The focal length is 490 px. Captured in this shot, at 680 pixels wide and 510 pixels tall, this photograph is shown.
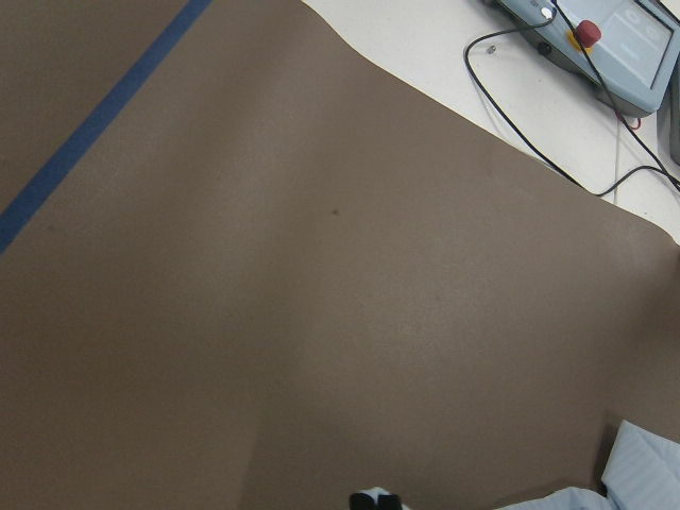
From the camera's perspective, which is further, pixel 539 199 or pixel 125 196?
pixel 539 199

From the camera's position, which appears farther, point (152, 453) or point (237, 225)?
point (237, 225)

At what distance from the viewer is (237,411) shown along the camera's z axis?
0.203 m

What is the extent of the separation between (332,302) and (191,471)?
9.4cm

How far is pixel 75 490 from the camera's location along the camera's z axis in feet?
0.565

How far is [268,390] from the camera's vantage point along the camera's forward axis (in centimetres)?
21.1

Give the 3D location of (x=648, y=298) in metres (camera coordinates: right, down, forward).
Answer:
(0.203, 0.026, 0.326)

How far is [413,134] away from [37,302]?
22.0cm

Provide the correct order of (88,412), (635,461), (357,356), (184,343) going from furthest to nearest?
(635,461) > (357,356) > (184,343) > (88,412)

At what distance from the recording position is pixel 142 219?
0.220m

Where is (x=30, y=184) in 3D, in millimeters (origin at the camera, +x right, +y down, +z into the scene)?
(-131, -31, 208)

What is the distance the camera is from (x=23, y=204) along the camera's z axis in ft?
0.668

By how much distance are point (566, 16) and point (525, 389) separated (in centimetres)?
50.1

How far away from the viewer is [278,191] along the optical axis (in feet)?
0.828

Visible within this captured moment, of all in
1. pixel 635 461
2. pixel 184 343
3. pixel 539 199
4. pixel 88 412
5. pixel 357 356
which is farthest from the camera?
pixel 539 199

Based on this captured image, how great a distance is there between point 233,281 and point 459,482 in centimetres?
13.9

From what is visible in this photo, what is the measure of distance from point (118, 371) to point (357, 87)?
0.209 metres

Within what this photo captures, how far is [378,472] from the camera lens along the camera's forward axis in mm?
215

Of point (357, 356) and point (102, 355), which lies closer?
point (102, 355)

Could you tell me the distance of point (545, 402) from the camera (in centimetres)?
26.2

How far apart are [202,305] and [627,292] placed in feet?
0.877

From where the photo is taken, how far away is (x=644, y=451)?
0.265m

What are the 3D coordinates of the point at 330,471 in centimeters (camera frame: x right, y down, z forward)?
(-0.4, 8.9, 20.7)
